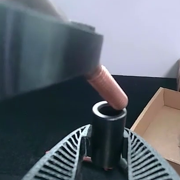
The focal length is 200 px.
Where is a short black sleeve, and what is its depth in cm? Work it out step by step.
Position in the image: (109, 138)
Edges: (91, 133), (123, 137)
Size in pixels = √((123 - 91)² + (137 - 133)²) = 32 px
Actual size ≈ 2.0 cm
Depth = focal length × actual size / size in pixels = 200 × 2.0 / 32 = 12.5 cm
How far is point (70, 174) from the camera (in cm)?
9.4
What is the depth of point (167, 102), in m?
0.392
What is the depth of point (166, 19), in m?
0.417
